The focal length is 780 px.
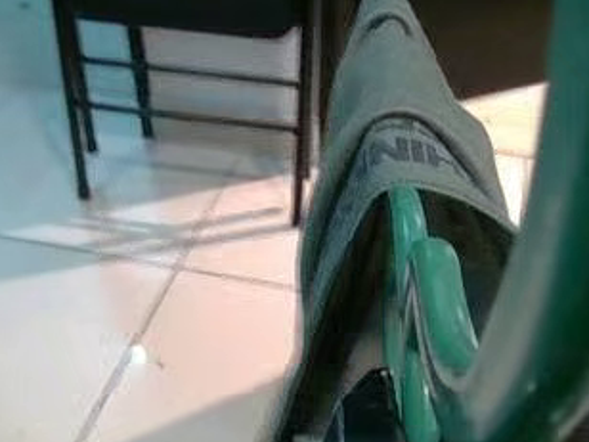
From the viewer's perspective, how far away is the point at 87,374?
1039 millimetres

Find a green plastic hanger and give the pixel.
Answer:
(572, 169)

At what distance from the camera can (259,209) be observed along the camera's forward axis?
132.1 cm

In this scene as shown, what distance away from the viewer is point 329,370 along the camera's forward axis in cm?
13.5

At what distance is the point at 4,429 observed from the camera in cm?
96.8

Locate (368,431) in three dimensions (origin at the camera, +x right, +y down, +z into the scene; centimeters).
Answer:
(0.8, 2.2, 8.0)

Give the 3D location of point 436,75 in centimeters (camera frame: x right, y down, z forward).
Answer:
(3.5, -3.5, 19.3)

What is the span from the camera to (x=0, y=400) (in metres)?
1.005

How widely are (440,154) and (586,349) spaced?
92 mm

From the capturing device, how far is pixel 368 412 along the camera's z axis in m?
0.082

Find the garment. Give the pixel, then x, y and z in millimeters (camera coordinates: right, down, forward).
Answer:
(383, 169), at (16, -9, 142)

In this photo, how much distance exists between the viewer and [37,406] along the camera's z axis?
997 mm

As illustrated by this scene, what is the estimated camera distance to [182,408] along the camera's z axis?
3.256 ft

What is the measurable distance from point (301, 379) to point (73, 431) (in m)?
0.902
